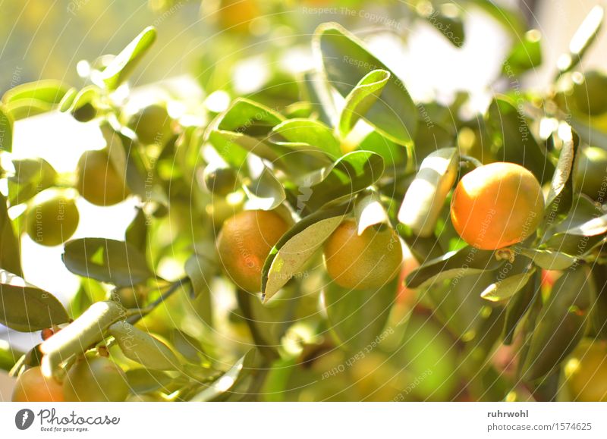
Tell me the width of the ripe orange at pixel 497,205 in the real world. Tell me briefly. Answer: Something like 3.9 cm.
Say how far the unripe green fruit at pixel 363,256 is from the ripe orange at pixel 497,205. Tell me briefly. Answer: Approximately 6.0 cm.
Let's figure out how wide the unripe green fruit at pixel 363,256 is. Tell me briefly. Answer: Something like 3.4 cm.
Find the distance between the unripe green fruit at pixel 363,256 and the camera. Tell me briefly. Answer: 38.8 cm from the camera.
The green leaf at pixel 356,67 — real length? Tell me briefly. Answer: I'd guess 6.5 cm.
